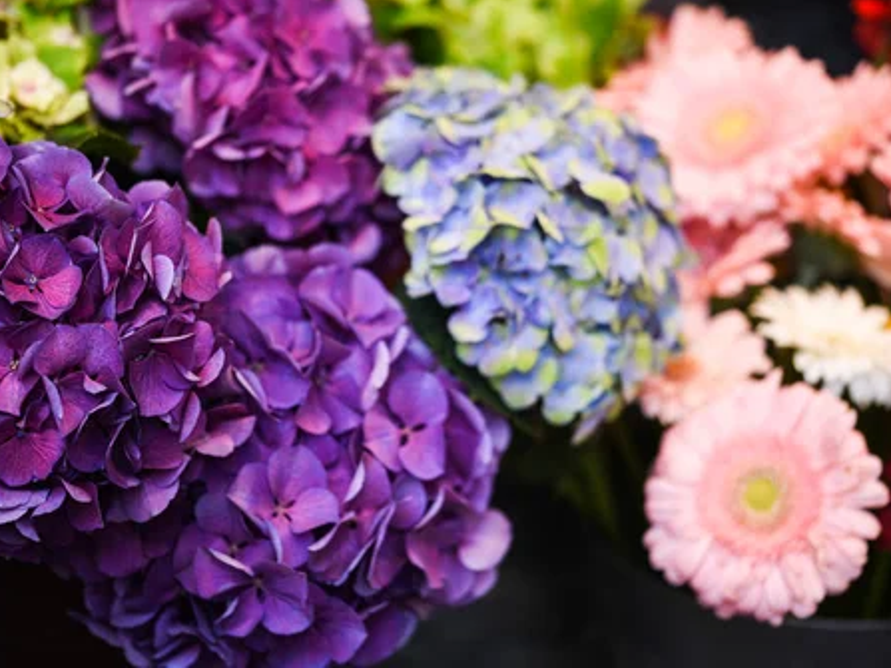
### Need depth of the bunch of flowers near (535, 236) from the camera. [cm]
Approximately 83.4 cm

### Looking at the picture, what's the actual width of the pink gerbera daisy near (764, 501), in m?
Approximately 0.102 m

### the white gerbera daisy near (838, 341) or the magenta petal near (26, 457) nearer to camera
The magenta petal

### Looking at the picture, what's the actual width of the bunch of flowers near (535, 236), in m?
Approximately 0.120 m

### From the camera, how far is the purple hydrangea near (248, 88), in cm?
Approximately 85.0 cm

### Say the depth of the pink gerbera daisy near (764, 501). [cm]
Approximately 85.2 cm

